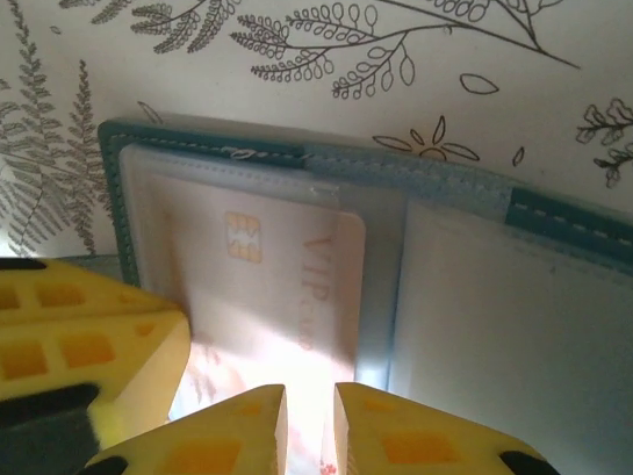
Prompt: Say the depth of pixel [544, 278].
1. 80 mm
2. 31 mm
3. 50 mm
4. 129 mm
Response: 1. 80 mm

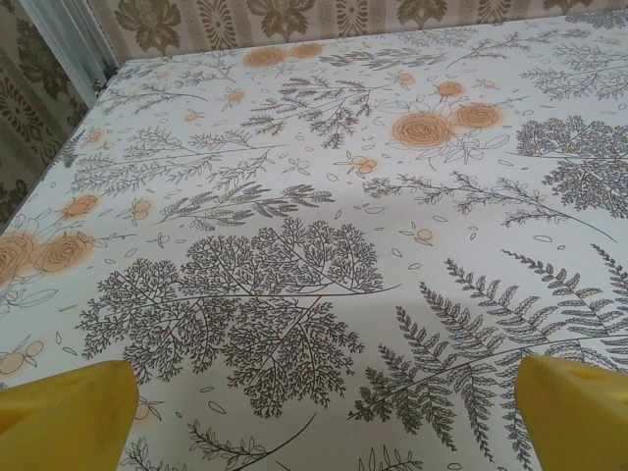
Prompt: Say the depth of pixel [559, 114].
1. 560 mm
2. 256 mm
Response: 2. 256 mm

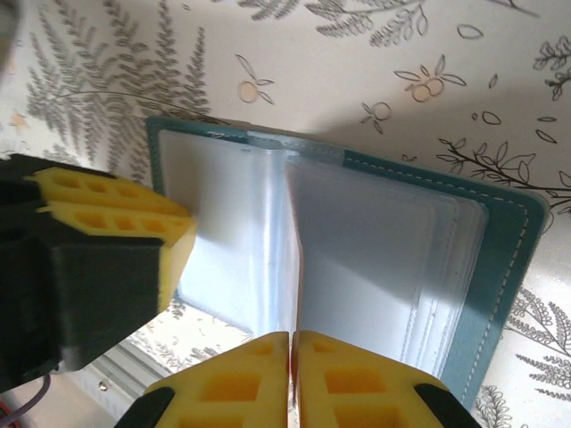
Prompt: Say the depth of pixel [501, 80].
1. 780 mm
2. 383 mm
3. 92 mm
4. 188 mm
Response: 3. 92 mm

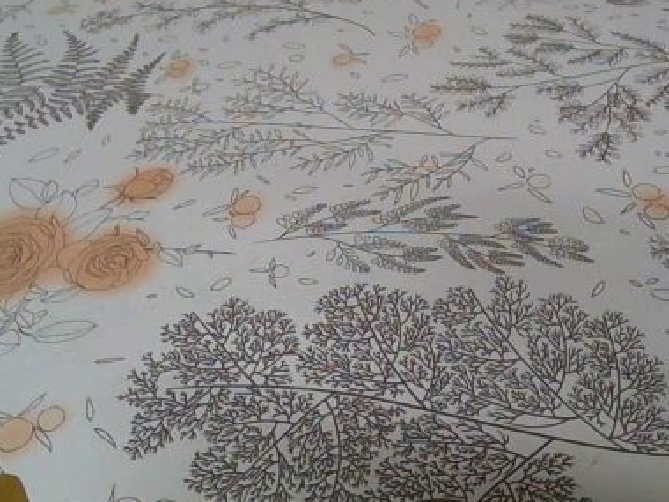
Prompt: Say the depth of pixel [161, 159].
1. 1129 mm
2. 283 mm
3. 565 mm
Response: 2. 283 mm

